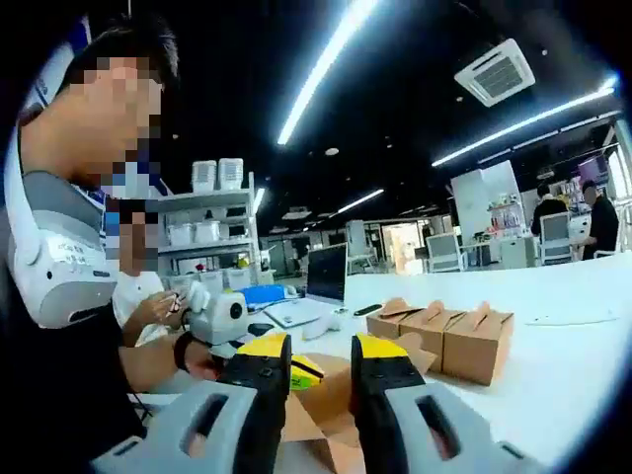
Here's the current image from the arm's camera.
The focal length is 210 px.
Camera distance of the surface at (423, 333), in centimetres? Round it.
About 29 cm.
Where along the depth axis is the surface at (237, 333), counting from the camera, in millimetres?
I'd estimate 247 mm.
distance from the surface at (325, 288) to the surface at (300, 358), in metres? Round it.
Roughly 0.66 m in a straight line.
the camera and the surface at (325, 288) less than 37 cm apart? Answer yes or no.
No
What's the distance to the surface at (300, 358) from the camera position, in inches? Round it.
About 9 in.
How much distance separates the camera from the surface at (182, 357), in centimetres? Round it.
Depth: 21 cm.
